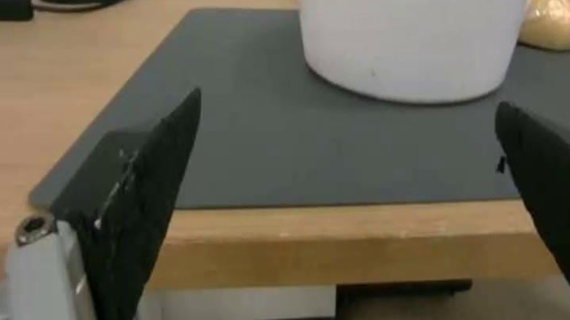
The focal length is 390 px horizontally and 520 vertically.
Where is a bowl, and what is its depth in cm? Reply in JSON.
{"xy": [416, 9], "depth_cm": 27.4}
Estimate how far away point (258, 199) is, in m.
0.21
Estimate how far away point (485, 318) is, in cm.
116.9
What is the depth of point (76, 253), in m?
0.07
